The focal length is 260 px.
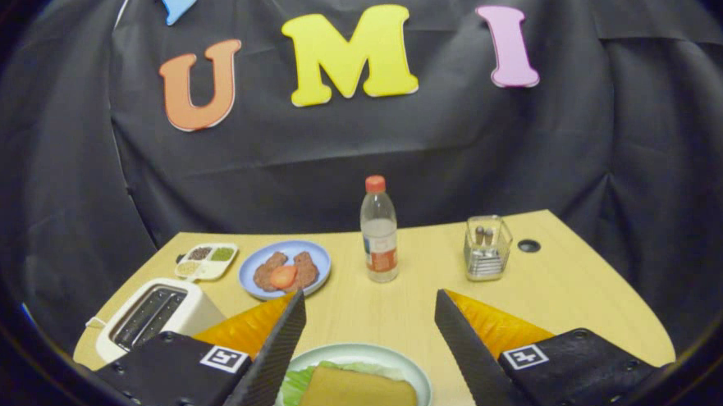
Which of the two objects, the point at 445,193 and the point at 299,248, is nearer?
the point at 299,248

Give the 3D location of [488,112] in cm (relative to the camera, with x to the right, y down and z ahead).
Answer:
(37.2, -29.7, 66.6)

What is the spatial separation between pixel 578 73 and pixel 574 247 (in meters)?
0.653

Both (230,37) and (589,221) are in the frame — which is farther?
(589,221)

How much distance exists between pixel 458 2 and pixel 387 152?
59.5cm

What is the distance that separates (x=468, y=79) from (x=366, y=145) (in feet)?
1.223

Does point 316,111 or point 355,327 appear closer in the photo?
point 355,327

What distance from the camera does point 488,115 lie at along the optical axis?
67.0 centimetres

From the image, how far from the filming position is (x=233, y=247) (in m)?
0.639

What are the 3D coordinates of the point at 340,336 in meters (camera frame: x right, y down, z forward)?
(-0.037, 0.250, 0.375)

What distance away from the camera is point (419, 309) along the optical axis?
414 mm

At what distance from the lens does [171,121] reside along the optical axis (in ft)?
2.238

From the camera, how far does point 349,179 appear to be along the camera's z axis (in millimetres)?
773

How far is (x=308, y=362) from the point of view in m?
0.308

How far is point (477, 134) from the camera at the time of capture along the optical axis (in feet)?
2.295

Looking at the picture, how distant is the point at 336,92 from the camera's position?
680 millimetres

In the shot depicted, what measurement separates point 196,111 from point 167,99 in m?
0.148

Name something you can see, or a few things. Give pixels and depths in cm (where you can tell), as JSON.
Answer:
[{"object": "pale green plate", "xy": [418, 376]}, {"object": "water bottle", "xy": [379, 229]}, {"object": "toaster", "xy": [156, 316]}, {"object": "glass jar", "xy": [487, 248]}, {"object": "wooden table", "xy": [578, 299], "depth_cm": 31.7}, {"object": "leafy greens", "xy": [295, 386]}]
